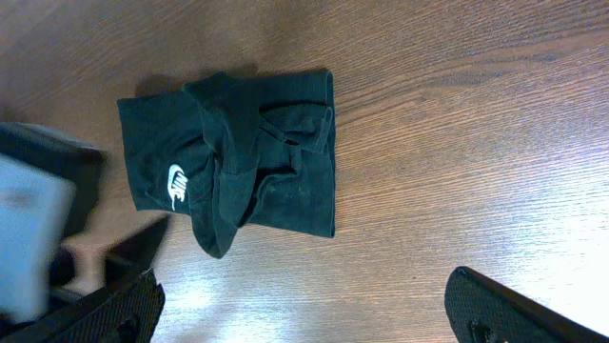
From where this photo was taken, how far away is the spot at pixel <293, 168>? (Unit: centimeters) ~31.9 centimeters
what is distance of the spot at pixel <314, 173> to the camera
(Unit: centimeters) ~31.3 centimeters
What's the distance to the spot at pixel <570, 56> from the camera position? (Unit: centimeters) ~22.7 centimeters
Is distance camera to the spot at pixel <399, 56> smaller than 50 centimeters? Yes
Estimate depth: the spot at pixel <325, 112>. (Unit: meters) ~0.292 meters
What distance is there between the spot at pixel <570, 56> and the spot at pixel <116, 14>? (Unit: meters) ~0.473 meters
